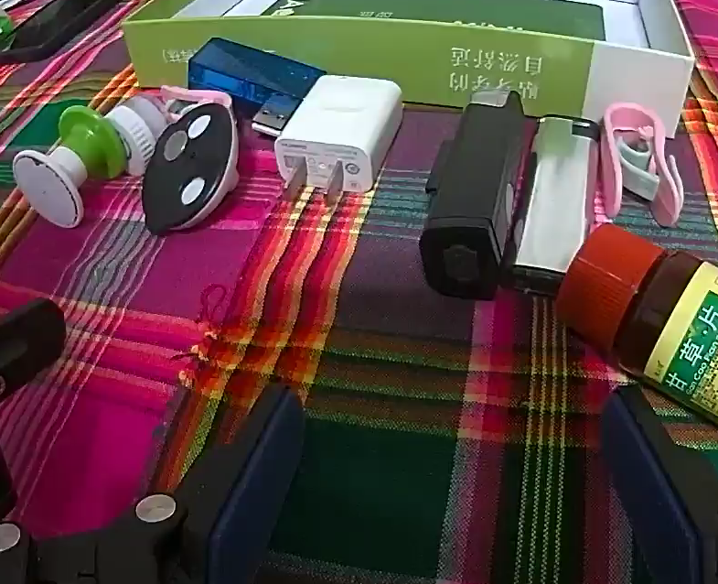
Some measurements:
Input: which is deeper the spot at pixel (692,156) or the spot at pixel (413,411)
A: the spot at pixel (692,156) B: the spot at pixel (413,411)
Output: A
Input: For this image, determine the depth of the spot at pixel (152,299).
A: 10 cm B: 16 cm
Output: B
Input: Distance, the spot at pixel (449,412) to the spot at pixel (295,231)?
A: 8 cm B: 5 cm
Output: A
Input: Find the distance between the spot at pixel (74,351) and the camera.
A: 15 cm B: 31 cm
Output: A
